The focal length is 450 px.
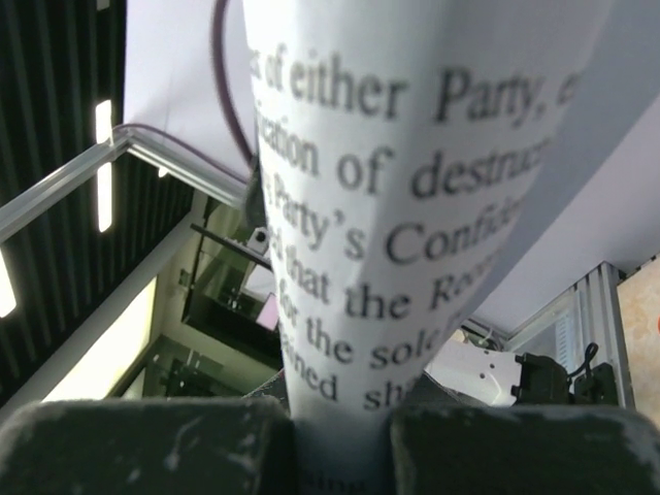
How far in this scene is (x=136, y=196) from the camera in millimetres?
3559

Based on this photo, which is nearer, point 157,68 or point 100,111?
point 157,68

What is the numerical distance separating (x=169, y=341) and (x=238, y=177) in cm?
336.3

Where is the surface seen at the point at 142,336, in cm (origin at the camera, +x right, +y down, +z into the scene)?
(-152.5, 73.4, 379.0)

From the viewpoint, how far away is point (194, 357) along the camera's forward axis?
3987 millimetres

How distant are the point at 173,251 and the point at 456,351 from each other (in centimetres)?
372.1

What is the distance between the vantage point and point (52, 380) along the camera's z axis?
136.16 inches

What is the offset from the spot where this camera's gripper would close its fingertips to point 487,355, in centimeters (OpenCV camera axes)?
(19.5, 11.8, 41.2)

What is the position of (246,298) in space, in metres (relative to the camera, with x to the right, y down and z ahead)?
(-0.756, 0.473, 4.209)

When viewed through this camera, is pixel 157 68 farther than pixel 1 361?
No

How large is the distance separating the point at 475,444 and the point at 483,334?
99.8cm

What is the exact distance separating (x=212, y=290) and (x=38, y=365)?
4.520 ft

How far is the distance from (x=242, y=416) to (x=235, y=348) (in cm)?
423.1

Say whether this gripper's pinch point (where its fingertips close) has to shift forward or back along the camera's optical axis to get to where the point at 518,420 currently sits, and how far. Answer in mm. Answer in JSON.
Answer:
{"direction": "back", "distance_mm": 116}

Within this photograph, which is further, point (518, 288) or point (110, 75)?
point (110, 75)

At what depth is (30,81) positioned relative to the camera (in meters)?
2.718

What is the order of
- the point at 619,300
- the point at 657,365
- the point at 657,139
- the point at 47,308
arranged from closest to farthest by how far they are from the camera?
the point at 657,365 → the point at 657,139 → the point at 619,300 → the point at 47,308

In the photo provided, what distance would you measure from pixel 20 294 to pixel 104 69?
1.571 meters

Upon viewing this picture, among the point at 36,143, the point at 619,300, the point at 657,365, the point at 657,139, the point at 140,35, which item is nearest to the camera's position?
the point at 657,365

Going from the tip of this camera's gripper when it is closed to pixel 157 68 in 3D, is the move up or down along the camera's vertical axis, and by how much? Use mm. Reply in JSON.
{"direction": "up", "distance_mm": 343}

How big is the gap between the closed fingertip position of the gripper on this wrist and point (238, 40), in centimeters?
70.2

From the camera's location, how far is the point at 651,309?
0.594 meters

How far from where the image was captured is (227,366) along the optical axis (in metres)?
4.062

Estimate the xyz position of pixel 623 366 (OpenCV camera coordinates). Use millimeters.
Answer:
(414, 168, 589)

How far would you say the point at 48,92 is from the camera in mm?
2836

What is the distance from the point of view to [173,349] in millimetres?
3944

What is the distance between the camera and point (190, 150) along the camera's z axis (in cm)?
93.4
